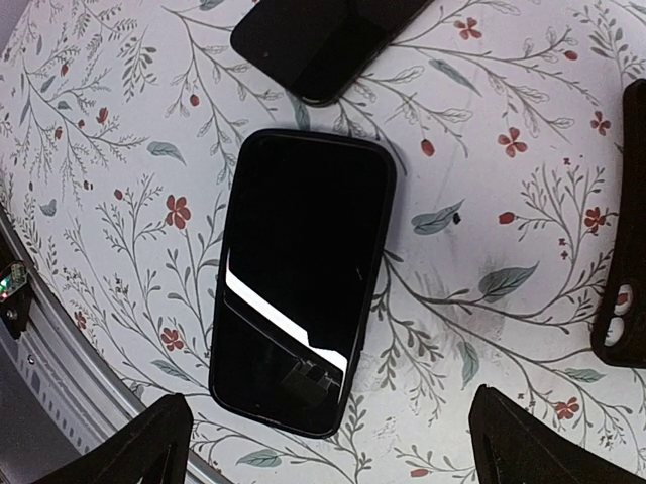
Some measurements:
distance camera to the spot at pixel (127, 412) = 20.5 centimeters
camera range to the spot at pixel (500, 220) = 14.5 centimeters
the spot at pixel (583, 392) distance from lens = 13.9 centimeters
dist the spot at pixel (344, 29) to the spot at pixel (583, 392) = 22.9 centimeters
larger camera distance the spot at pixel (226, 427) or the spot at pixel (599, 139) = the spot at pixel (226, 427)
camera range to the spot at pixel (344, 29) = 14.6 centimeters
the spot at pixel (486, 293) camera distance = 14.9 centimeters
